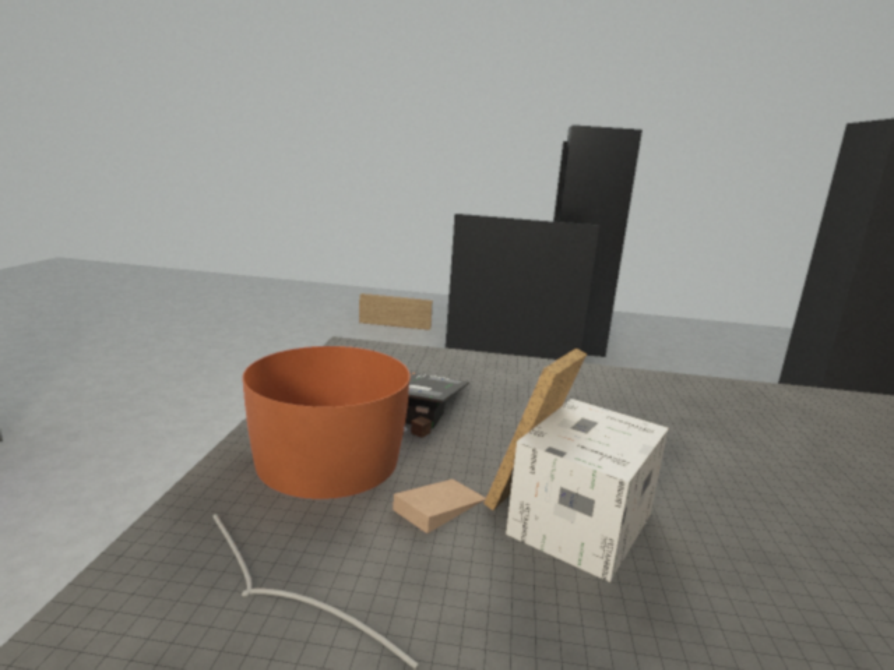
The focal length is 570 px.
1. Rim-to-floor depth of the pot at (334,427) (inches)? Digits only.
4.1
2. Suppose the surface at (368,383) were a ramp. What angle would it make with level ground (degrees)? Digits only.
85
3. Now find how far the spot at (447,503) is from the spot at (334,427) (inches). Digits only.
5.5
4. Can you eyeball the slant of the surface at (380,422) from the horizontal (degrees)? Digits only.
87
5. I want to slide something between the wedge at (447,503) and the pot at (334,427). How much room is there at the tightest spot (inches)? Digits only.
1.6
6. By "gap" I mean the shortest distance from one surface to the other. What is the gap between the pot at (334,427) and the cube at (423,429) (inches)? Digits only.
1.4
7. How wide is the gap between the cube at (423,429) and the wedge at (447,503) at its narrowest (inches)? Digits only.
4.0
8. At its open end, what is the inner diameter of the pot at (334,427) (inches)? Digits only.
7.1
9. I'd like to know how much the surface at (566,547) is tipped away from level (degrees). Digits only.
90
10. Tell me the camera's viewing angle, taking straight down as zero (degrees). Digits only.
72
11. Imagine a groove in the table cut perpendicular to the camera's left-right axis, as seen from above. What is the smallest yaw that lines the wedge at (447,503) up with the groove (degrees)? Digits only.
42
